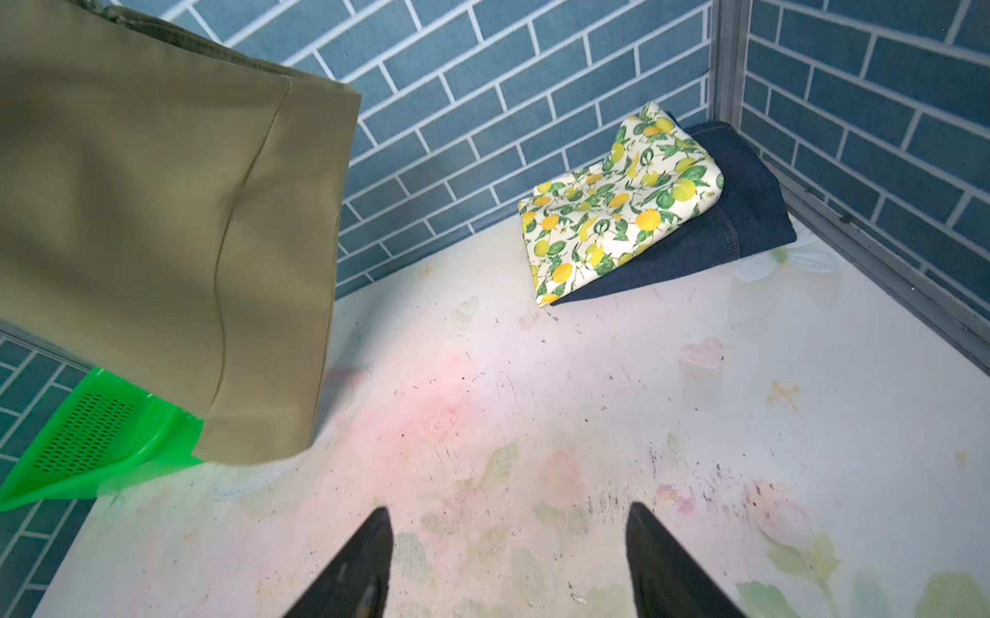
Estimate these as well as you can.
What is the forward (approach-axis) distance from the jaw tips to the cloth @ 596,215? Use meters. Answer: 0.35 meters
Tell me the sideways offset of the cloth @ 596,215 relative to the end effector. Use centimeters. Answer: Right: 11 centimeters
